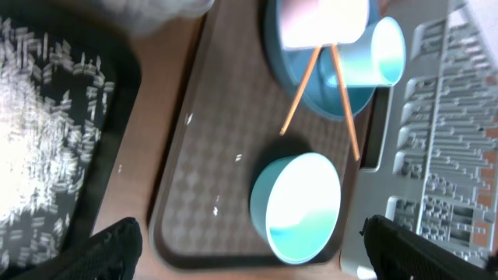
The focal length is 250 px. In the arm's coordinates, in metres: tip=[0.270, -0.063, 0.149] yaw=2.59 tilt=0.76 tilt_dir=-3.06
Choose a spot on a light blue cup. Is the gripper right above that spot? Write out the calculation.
Light blue cup: at (296, 190)
Spot straight below the gripper: (139, 173)
Offset right in the picture: about 0.191 m
Offset up in the picture: about -0.039 m
Picture right, in the arm's axes = (cos(yaw), sin(yaw)) = (cos(2.59), sin(2.59)) = (-0.852, 0.524)
Picture up, in the arm's axes = (-sin(yaw), cos(yaw)) = (-0.524, -0.852)
Move = offset right * picture right + offset up * picture up = 0.191 * (-0.852, 0.524) + (-0.039) * (-0.524, -0.852) = (-0.142, 0.133) m
Goal = tip + move = (0.270, -0.063) + (-0.142, 0.133) = (0.128, 0.070) m
Distance to move = sqrt((-0.142)^2 + 0.133^2) = 0.195 m
Lined up (within 0.02 m)? 0.195 >= 0.02, so no
